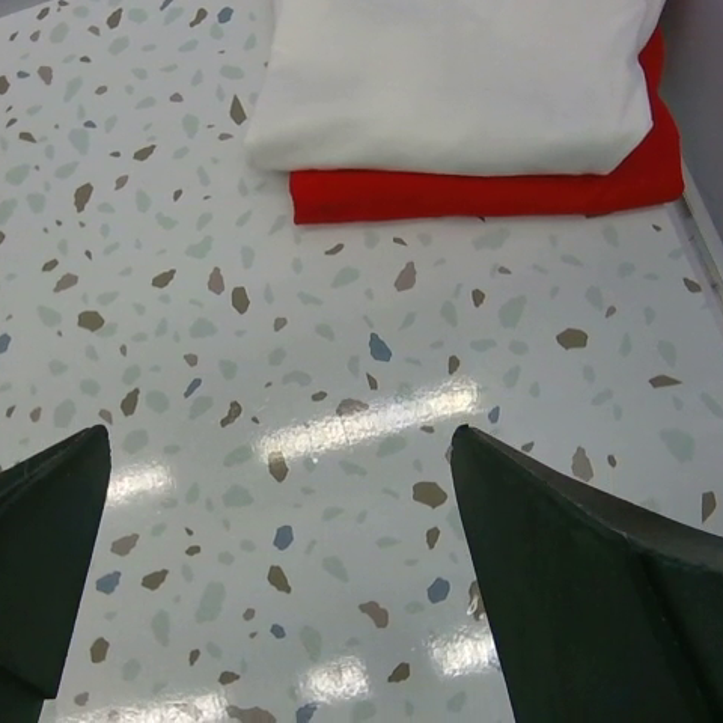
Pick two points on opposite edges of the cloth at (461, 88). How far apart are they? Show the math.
Real span ≈ 23.4 cm
Edges: (264, 88), (645, 88)
Span in the image = 645 - 264 = 381 px
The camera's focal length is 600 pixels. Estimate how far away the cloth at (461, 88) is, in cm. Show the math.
Depth = focal length * real span / span in the image = 600 * 23.4 / 381 = 36.9 cm
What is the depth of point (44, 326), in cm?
44.1
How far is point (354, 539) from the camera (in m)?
0.375
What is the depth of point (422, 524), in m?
0.370
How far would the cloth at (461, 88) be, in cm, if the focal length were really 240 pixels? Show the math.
Depth = focal length * real span / span in the image = 240 * 23.4 / 381 = 14.7 cm
